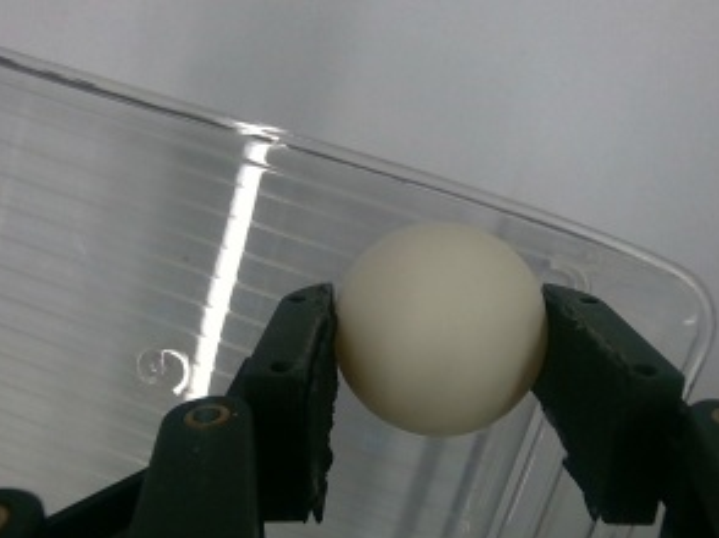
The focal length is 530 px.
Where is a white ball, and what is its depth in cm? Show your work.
Position in the image: (438, 299)
Edge pixels: (338, 328), (546, 328)
Apparent span = 546 − 338 = 208 px
True span ≈ 3.3 cm
Distance = focal length × true span / apparent span = 530 × 3.3 / 208 = 8.4 cm
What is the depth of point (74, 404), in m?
0.196
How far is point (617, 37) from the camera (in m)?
0.162
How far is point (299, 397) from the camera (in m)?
0.067
